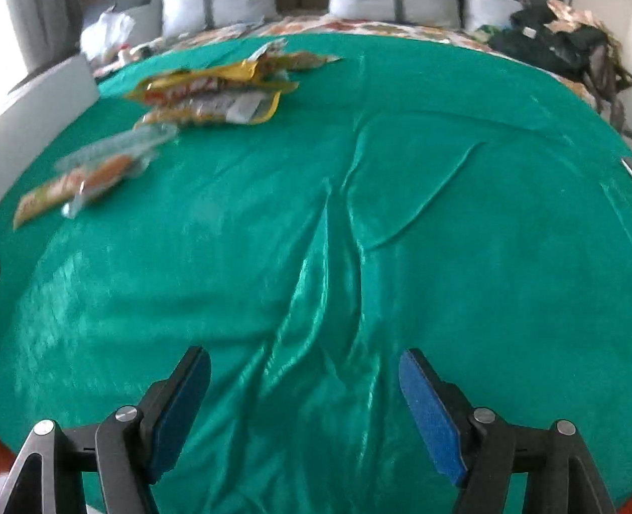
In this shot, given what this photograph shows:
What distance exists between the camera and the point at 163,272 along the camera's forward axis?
0.510 feet

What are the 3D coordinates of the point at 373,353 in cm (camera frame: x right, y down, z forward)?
(2.4, 4.0, 12.4)

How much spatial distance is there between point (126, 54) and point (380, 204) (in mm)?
1267

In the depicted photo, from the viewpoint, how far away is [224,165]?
214mm

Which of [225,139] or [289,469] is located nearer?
[289,469]

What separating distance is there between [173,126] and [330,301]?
0.715 ft

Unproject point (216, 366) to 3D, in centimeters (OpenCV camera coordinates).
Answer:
(-4.3, 4.7, 12.2)

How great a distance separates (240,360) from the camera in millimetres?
124

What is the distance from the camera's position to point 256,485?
91mm

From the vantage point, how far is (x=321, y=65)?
1.125 ft

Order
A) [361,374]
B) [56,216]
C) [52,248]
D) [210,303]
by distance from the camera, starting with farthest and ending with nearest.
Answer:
1. [56,216]
2. [52,248]
3. [210,303]
4. [361,374]

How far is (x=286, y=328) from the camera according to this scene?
133 millimetres

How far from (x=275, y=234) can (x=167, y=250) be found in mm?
64

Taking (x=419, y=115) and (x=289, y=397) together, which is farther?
(x=419, y=115)

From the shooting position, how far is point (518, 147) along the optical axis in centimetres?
22.5

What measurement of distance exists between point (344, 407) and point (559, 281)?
143mm

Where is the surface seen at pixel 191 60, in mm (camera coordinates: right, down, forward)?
(-220, -360, 445)

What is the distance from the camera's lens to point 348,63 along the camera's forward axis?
35.2 centimetres

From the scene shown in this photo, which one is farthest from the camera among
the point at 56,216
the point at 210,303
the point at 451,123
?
the point at 451,123

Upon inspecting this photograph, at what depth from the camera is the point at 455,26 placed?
3.061 ft

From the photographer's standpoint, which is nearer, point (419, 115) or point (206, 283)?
point (206, 283)

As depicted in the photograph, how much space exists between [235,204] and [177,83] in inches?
6.02

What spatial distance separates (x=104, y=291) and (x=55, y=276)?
0.057m
